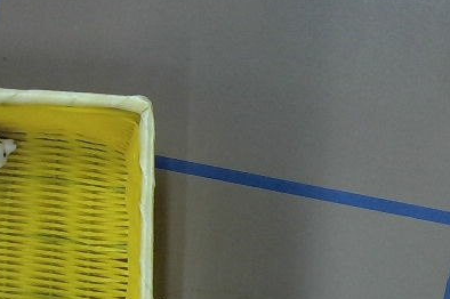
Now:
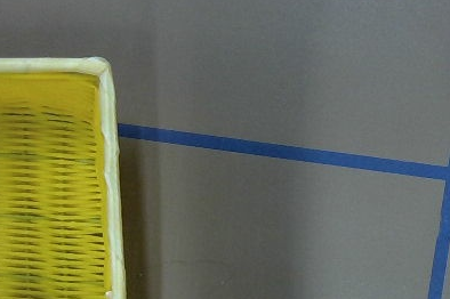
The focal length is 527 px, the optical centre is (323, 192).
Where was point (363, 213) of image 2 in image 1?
[378, 253]
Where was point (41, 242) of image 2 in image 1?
[66, 264]
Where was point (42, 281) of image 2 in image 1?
out of view
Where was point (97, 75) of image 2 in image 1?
[139, 113]
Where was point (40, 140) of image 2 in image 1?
[72, 166]
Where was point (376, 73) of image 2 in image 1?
[397, 121]
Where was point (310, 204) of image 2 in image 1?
[327, 242]
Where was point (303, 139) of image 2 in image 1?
[324, 180]
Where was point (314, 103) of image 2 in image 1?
[337, 146]
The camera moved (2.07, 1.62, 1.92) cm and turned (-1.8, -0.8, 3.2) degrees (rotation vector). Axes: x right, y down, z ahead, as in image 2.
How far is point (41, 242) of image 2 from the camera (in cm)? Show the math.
In image 1: (66, 264)
Lens distortion: small
Corrected for the turn = (66, 264) rotated by (1.8, 0.8, -3.2) degrees = (80, 261)
Shift in x = 80 - 41 = 39 px
Pixels from centre = 80 - 323 = -243 px
Depth = (focal length × move right - pixels from centre × move ahead) / shift = (527 × 2.07 - (-243) × 1.92) / 39 = (1090.89 - (-466.56)) / 39 = 1557.45 / 39 = 39.9 cm
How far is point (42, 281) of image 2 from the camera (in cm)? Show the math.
In image 1: out of view, so can't triangulate
Depth by eye ≈ 40.2 cm
